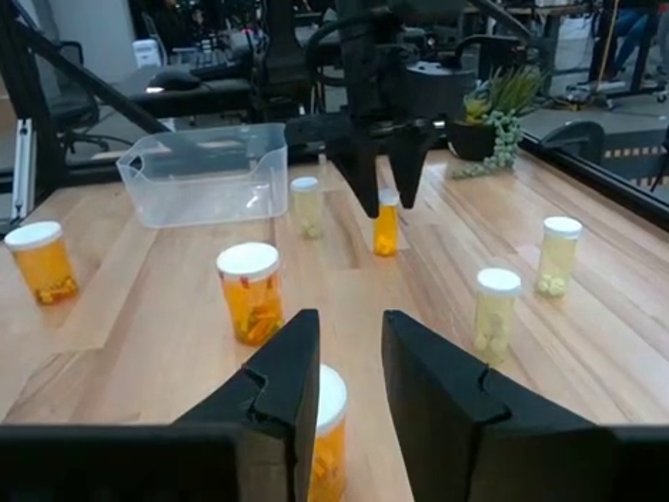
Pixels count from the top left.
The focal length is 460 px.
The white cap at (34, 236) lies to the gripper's left.
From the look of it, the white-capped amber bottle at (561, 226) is 35 centimeters from the camera.
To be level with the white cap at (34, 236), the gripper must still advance 28 centimeters.
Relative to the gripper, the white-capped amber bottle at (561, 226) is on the right.
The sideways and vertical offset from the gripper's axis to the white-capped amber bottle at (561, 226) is 18 centimeters right and 5 centimeters down.
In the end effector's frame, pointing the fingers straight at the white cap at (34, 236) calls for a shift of 25 centimeters left and 7 centimeters down.
